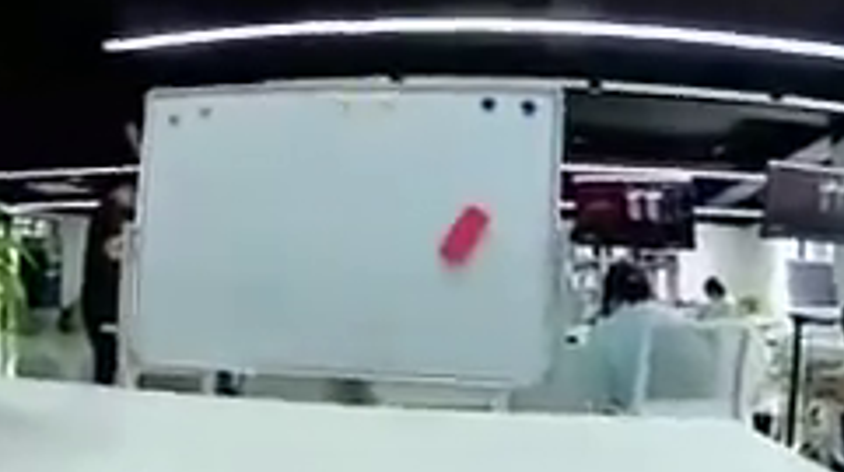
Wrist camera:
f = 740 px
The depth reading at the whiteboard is 1.48 meters.
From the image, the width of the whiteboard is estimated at 0.59 meters.
